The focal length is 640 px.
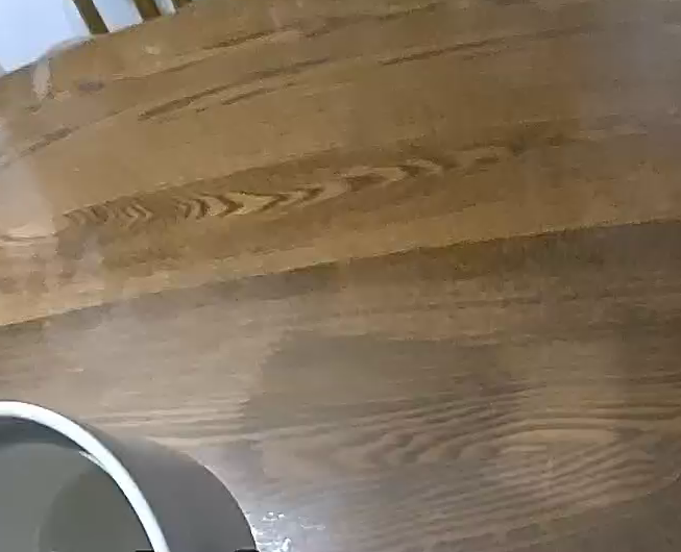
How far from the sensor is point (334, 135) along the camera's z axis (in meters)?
0.359

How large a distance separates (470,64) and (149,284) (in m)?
0.238

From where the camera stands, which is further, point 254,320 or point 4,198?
point 4,198

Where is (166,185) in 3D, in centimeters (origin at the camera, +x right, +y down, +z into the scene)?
(-9.9, -5.4, 36.2)

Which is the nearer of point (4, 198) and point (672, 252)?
point (672, 252)

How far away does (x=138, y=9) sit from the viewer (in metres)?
1.196

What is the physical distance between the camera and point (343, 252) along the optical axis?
0.302m

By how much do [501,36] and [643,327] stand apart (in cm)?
23.3

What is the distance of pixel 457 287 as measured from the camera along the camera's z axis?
0.278 meters

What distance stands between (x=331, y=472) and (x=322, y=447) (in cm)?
1.1

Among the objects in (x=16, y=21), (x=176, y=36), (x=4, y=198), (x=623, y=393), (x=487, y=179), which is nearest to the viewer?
(x=623, y=393)

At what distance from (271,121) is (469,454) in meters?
0.236

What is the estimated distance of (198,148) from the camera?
0.378 m

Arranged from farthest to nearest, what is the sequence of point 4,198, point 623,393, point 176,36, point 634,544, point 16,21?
point 16,21 > point 176,36 > point 4,198 > point 623,393 > point 634,544

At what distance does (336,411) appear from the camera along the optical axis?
0.249 m

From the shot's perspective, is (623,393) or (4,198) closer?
(623,393)

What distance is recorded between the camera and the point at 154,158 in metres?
0.382

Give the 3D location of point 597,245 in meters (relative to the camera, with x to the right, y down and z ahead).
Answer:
(0.119, -0.018, 0.281)

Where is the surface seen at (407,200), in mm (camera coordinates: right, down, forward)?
(34, -38, 317)

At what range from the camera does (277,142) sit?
0.366 m

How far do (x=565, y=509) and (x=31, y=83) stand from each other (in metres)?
0.525

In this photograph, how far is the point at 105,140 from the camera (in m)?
0.411
